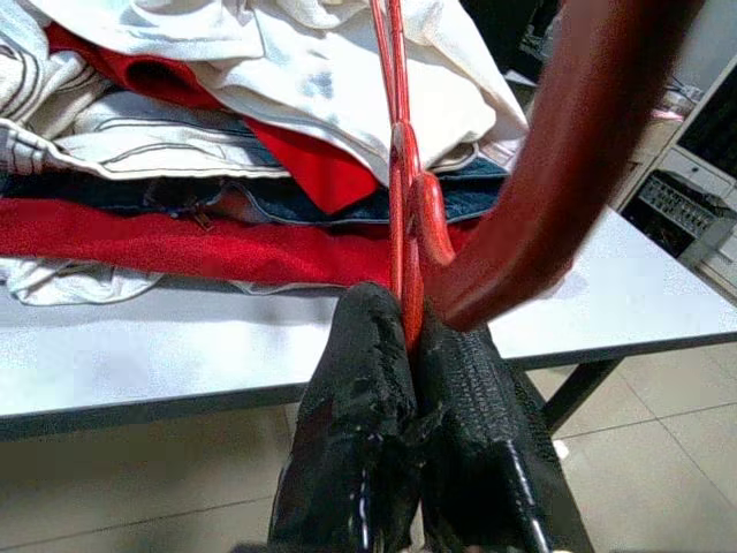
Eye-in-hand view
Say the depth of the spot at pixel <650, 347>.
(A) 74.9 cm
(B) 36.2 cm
(B)
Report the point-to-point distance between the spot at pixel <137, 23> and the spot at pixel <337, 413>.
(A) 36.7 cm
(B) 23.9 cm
(B)
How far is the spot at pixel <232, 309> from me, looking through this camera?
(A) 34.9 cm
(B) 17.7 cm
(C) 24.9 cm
(C)
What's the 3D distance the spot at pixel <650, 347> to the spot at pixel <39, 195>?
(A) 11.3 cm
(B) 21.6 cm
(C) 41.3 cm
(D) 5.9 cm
(C)
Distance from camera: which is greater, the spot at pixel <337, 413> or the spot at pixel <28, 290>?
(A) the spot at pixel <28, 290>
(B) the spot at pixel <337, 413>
(A)
